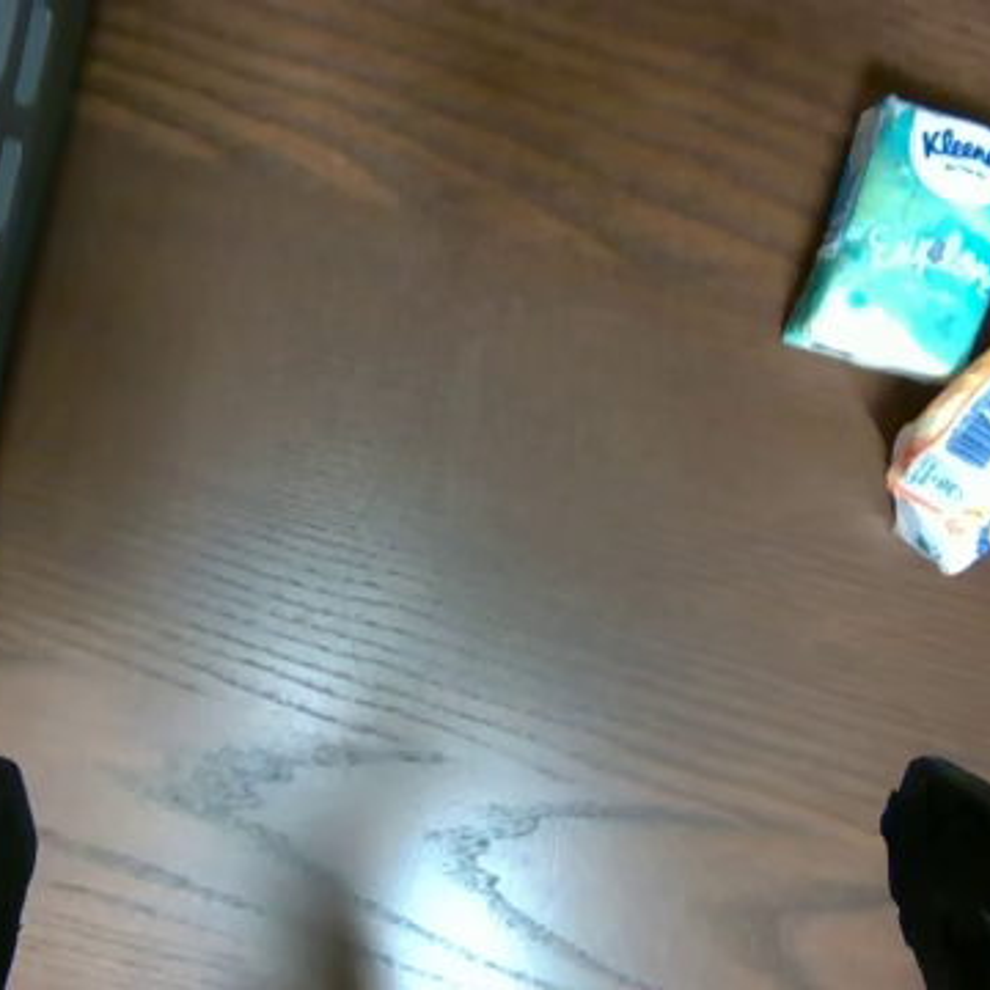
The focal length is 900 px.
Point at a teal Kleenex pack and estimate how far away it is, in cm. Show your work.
Pixel: (941, 177)
Edges: (873, 367), (961, 118)
Span in pixels = √((961 - 873)² + (367 - 118)²) = 264 px
True span ≈ 7.5 cm
Depth = focal length · true span / span in pixels = 900 · 7.5 / 264 = 25.6 cm
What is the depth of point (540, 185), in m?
0.291
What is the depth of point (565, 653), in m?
0.314
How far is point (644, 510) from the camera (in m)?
0.306
